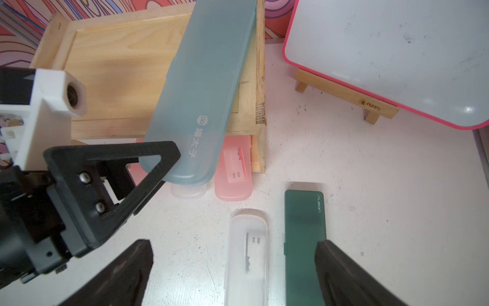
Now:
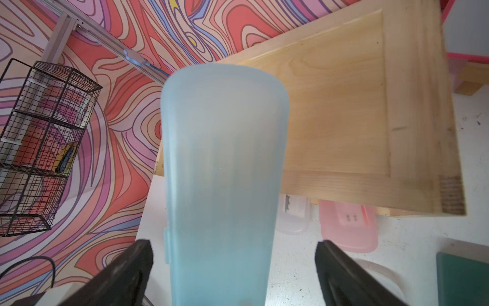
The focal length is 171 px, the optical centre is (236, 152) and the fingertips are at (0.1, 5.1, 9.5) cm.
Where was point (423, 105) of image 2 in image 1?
[254, 65]
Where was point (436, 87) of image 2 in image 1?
[259, 53]
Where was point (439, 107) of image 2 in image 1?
[259, 65]
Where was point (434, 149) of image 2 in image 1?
[257, 91]
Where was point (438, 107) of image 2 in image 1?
[259, 64]
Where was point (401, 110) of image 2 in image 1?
[246, 70]
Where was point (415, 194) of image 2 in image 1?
[249, 121]
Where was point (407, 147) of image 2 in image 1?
[246, 92]
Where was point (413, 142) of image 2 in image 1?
[249, 89]
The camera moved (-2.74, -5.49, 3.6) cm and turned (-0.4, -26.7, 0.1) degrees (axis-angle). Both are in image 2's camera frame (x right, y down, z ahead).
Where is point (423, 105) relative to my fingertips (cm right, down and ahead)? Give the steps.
Match in image 1: (254, 65)
Lens distortion: small
Without the rotation = (254, 65) rotated by (0.4, 26.7, -0.1) degrees = (346, 47)
Parallax in x = 346 - 423 = -77 px
Pixels from centre = 346 - 236 = 110 px
Depth = (focal length × move right - pixels from centre × move ahead) / parallax = (171 × (-2.74) - 110 × 3.6) / (-77) = (-468.54 - 396) / (-77) = -864.54 / (-77) = 11.2 cm
Right of the camera ≈ 12.3 cm
Down from the camera ≈ -2.9 cm
Offset = (right, down, depth) - fingertips = (12.3, -2.9, 11.2) - (0.1, 5.1, 9.5) = (12.2, -8.0, 1.7) cm
If I closed now, would that point be between the fingertips? no
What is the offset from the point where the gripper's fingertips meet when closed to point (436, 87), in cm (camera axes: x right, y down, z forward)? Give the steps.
Match in image 1: (259, 53)
Lens distortion: small
Without the rotation = (259, 53) rotated by (0.4, 26.7, -0.1) degrees = (353, 31)
Parallax in x = 353 - 436 = -83 px
Pixels from centre = 353 - 236 = 117 px
Depth = (focal length × move right - pixels from centre × move ahead) / parallax = (171 × (-2.74) - 117 × 3.6) / (-83) = (-468.54 - 421.2) / (-83) = -889.74 / (-83) = 10.7 cm
Right of the camera ≈ 12.6 cm
Down from the camera ≈ -3.8 cm
Offset = (right, down, depth) - fingertips = (12.6, -3.8, 10.7) - (0.1, 5.1, 9.5) = (12.5, -8.9, 1.2) cm
If I closed now, would that point be between the fingertips? no
